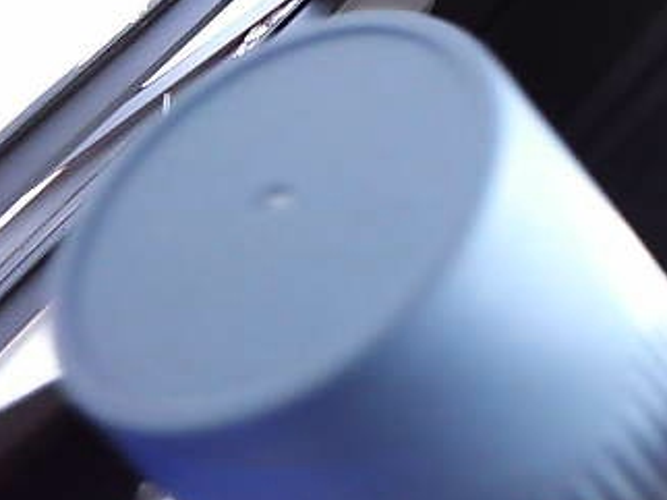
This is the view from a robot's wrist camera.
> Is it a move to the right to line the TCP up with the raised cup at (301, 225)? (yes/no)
No
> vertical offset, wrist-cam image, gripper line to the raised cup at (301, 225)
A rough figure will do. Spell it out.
Four centimetres up
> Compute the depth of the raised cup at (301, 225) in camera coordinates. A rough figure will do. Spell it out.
Nine centimetres
